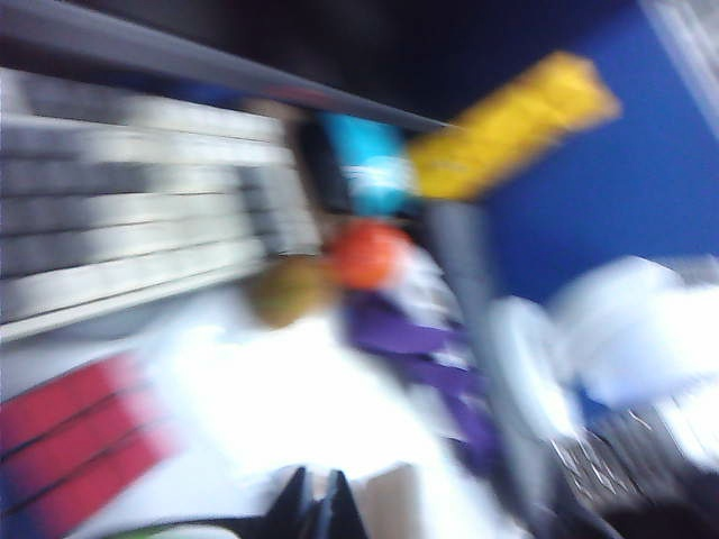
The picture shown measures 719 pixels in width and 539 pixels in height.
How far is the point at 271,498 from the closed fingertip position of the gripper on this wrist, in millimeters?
286

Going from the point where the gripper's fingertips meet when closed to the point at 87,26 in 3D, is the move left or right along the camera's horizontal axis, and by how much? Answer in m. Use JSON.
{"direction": "left", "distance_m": 0.063}

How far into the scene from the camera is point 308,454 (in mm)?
388

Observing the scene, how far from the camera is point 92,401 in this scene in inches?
8.85

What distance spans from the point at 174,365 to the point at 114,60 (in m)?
0.226

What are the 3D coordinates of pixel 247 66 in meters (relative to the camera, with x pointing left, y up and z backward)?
(0.044, 0.074, -0.186)

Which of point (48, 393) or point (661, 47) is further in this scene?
point (661, 47)

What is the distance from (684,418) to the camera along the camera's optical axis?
1.862 m

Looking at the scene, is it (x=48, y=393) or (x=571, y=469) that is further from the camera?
(x=571, y=469)

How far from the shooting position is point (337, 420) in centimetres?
43.0

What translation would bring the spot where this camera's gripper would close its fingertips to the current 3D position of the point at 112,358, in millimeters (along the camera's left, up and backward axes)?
(111, -3, -146)

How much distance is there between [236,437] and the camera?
13.61 inches

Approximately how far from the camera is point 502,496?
0.615 metres

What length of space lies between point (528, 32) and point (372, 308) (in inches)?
19.14

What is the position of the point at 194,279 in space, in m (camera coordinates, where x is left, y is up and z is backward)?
(0.117, -0.005, -0.343)

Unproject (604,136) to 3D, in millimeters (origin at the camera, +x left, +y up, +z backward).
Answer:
(-342, 195, -744)

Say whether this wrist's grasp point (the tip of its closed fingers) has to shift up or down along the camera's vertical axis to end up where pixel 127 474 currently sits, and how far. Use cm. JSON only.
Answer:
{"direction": "down", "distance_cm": 5.1}

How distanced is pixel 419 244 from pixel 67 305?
39.7 centimetres

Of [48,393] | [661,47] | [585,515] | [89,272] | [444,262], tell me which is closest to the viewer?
[48,393]

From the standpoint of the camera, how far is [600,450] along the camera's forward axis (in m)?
1.933

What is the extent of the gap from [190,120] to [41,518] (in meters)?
0.273

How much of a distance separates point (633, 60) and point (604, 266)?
0.294m

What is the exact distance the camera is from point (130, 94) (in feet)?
1.083

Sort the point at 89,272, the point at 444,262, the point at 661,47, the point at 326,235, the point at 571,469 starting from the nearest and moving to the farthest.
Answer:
the point at 89,272 → the point at 326,235 → the point at 444,262 → the point at 661,47 → the point at 571,469

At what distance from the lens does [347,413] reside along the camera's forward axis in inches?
17.56

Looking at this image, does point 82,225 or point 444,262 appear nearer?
point 82,225

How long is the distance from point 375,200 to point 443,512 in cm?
33.8
